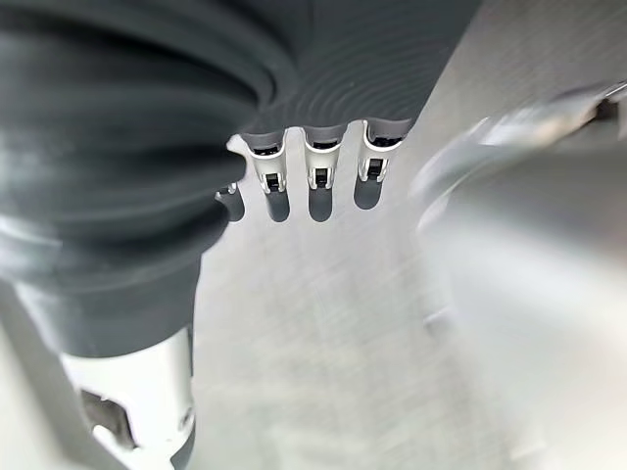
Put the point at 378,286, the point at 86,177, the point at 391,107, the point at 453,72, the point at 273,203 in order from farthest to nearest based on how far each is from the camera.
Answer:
1. the point at 378,286
2. the point at 453,72
3. the point at 273,203
4. the point at 391,107
5. the point at 86,177

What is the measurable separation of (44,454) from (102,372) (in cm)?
162.8

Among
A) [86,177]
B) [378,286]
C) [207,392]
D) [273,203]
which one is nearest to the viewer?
[86,177]

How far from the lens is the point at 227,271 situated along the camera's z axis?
849mm

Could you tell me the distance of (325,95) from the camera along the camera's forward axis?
0.082 meters

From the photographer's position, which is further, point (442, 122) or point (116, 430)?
point (442, 122)

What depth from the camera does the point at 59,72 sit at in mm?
46

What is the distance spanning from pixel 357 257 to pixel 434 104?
32.1cm

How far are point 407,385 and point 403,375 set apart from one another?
0.081 feet

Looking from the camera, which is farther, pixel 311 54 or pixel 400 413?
pixel 400 413

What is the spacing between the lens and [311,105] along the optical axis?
8.6 centimetres

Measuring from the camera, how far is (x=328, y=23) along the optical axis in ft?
0.201

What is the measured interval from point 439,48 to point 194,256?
0.244 ft

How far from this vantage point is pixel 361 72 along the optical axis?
3.01 inches

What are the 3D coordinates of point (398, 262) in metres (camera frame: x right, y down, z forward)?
(0.206, 0.026, 0.638)

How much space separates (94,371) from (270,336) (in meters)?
0.801

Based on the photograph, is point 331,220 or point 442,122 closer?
point 442,122

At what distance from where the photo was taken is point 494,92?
19.80 inches

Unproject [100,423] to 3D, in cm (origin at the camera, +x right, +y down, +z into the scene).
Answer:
(-4.6, 4.0, 7.2)

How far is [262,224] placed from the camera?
0.762m

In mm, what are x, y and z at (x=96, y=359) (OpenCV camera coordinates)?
(-41, 22, 63)

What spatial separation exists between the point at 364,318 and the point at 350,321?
3.8 centimetres

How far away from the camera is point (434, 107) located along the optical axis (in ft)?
1.776
